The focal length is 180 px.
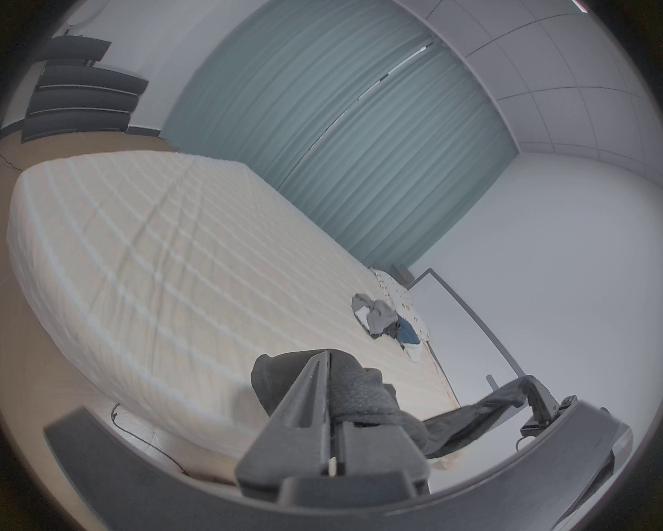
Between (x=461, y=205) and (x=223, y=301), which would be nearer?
(x=223, y=301)

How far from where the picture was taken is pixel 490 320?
96.4 cm

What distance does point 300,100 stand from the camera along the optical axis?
126.5cm

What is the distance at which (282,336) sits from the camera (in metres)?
0.402

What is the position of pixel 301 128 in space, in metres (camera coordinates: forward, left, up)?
(1.388, 0.267, 1.256)

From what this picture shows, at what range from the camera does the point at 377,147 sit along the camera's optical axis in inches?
58.49

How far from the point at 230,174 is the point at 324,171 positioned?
0.946 metres

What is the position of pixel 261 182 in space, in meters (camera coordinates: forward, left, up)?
(1.231, 0.523, 0.627)

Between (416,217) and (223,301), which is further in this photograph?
(416,217)

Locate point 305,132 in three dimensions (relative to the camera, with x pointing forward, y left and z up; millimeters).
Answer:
(1408, 236, 1219)

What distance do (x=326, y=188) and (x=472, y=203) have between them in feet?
5.704

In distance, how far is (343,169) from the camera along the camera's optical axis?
158.3cm

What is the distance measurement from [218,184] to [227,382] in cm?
79.3

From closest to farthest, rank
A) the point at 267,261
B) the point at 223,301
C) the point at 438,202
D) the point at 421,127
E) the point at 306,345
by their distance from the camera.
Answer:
the point at 223,301
the point at 306,345
the point at 267,261
the point at 421,127
the point at 438,202

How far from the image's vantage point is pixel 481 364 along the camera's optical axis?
828 millimetres

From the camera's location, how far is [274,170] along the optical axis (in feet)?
5.098

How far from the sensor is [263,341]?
0.352 meters

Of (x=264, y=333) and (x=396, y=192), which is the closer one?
(x=264, y=333)

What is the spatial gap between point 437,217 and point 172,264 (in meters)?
2.223

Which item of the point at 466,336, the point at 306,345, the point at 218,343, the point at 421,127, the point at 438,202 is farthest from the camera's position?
the point at 438,202

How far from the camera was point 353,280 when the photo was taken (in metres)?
1.096

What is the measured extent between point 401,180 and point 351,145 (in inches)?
23.52

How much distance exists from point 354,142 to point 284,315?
166.3 cm
